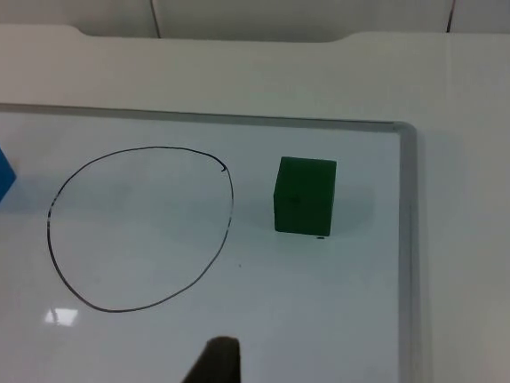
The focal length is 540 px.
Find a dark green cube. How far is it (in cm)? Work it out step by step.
Location: (304, 193)
Opposite edges: (300, 233), (306, 159)
Span in the image = √((306 − 300)² + (233 − 159)²) = 74 px
Physical span ≈ 6.5 cm
Distance from the camera = focal length × physical span / span in the image = 540 × 6.5 / 74 = 47.4 cm
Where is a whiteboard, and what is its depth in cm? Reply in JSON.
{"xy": [315, 308], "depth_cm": 43.6}
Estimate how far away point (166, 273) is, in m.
0.471
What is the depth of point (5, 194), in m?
0.554
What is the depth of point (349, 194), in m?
0.519
